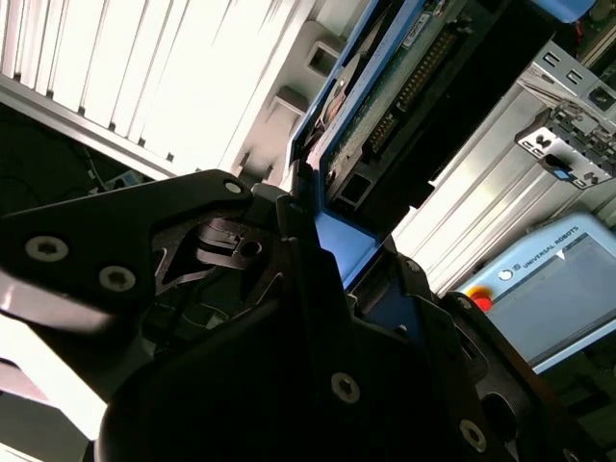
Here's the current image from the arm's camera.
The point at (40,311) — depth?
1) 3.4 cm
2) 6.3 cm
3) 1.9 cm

2) 6.3 cm

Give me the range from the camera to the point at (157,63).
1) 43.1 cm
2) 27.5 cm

1) 43.1 cm

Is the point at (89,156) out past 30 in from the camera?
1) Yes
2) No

1) Yes

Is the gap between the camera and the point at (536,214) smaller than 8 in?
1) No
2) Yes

1) No

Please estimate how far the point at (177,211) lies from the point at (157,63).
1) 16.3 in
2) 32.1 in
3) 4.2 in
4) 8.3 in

1) 16.3 in

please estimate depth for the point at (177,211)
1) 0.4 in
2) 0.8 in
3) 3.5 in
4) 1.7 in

3) 3.5 in

